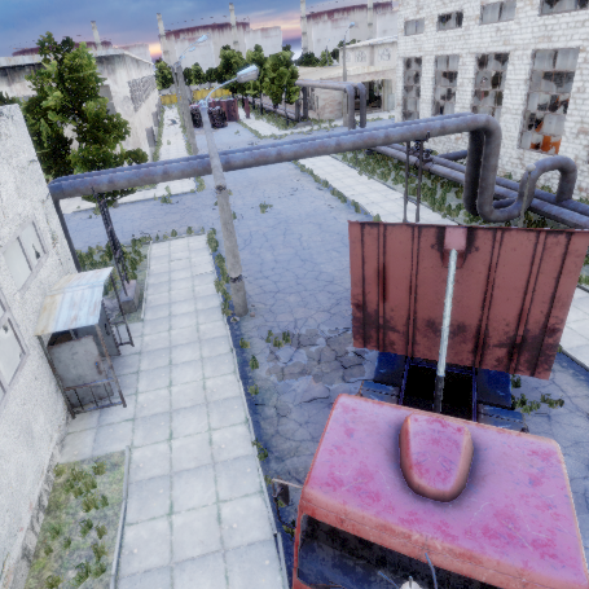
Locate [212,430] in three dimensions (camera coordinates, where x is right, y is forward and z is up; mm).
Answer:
(-2143, 10707, -3460)

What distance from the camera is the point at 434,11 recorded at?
29.0 metres

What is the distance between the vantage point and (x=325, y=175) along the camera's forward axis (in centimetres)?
3070

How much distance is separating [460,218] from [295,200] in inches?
382

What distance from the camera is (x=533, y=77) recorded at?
24.1 metres

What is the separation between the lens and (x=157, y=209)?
1073 inches

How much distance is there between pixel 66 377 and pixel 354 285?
8476 mm

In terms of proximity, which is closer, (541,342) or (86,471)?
(541,342)

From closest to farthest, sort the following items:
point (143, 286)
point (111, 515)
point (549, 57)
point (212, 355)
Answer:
point (111, 515) → point (212, 355) → point (143, 286) → point (549, 57)

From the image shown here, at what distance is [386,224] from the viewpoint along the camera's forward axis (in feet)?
21.3

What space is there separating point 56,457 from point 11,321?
3635 mm

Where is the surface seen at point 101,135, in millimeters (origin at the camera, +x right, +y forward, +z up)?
(-8115, 16206, 6705)

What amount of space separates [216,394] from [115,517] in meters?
3.92

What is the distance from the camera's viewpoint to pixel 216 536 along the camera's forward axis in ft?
27.5

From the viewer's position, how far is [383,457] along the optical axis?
17.7 feet

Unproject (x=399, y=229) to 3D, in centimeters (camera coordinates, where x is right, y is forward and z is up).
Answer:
(156, 648, 101)

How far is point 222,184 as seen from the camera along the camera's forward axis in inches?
525

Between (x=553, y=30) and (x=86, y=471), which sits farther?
(x=553, y=30)

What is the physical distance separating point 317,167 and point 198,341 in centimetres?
2282

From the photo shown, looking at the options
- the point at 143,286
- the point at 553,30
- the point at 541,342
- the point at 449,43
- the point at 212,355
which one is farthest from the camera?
the point at 449,43

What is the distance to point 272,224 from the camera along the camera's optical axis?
2291 centimetres

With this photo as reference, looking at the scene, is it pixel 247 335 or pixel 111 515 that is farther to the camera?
pixel 247 335

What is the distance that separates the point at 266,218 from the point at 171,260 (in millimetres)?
6658
